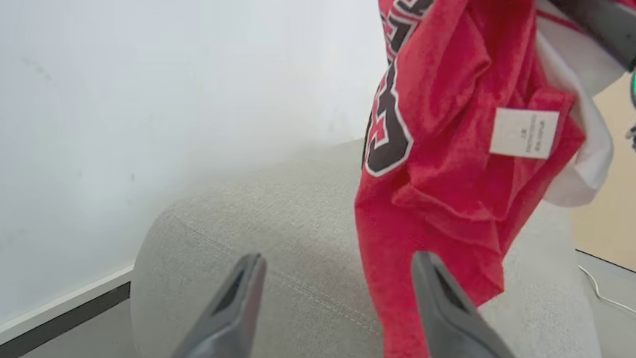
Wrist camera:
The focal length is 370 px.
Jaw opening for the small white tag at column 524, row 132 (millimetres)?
roughly 33 mm
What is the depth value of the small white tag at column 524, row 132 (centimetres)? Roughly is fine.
roughly 20 cm
